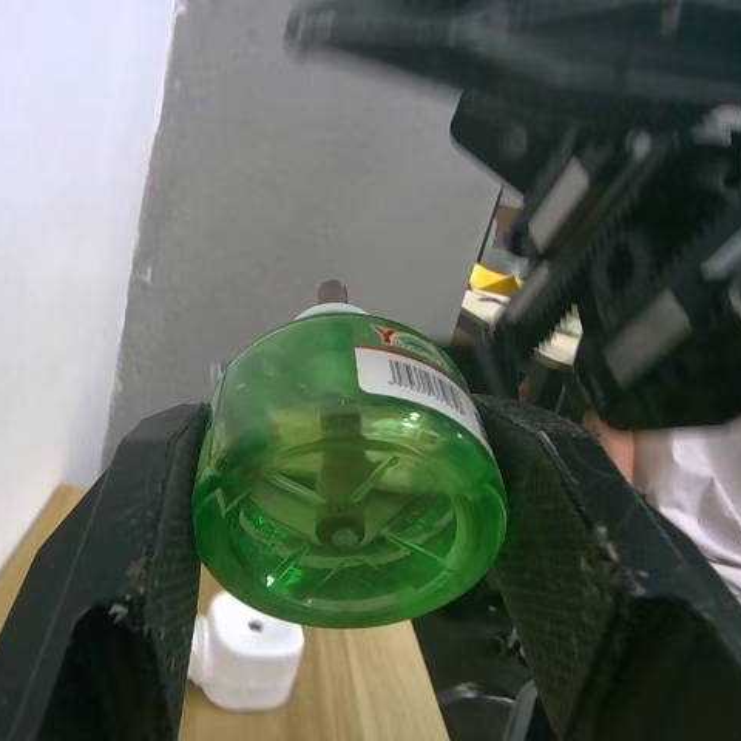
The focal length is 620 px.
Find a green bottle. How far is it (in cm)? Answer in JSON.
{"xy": [348, 494], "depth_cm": 7.9}
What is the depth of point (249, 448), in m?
0.075
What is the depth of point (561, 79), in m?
0.081
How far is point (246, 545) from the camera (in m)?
0.082
